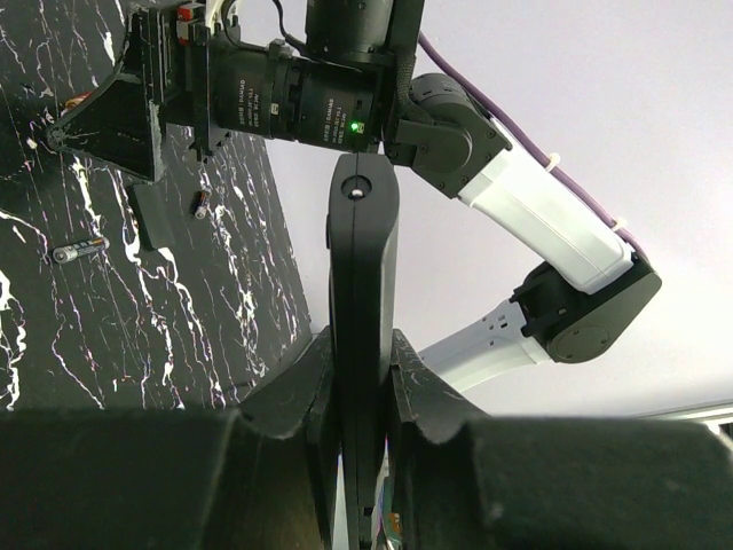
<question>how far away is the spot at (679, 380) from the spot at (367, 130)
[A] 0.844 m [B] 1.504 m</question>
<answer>A</answer>
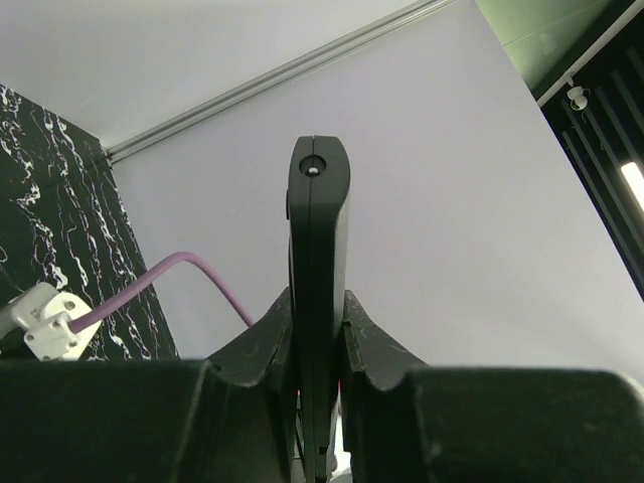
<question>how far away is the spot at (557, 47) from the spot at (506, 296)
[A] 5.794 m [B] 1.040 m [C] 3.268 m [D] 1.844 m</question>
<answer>D</answer>
